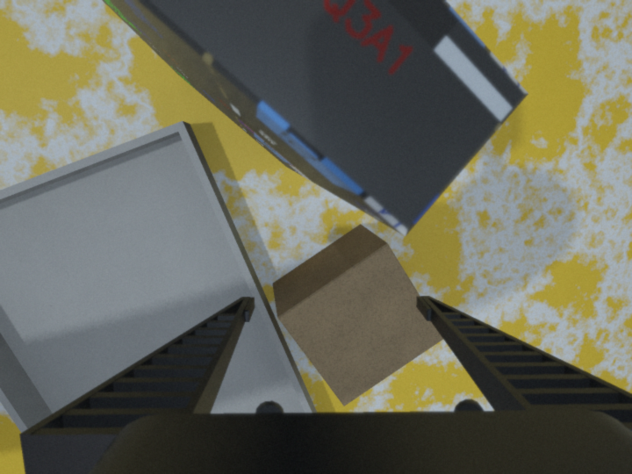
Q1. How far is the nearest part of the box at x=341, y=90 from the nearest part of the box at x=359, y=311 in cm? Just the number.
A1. 5.8

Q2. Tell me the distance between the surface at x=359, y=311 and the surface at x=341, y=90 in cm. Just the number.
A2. 18.2

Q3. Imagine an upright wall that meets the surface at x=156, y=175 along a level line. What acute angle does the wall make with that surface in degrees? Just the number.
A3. 90

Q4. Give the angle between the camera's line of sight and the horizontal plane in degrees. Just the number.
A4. 75

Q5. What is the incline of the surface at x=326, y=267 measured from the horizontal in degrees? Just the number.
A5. 90

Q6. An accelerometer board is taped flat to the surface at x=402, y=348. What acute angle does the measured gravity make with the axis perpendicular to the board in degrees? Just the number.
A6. 0

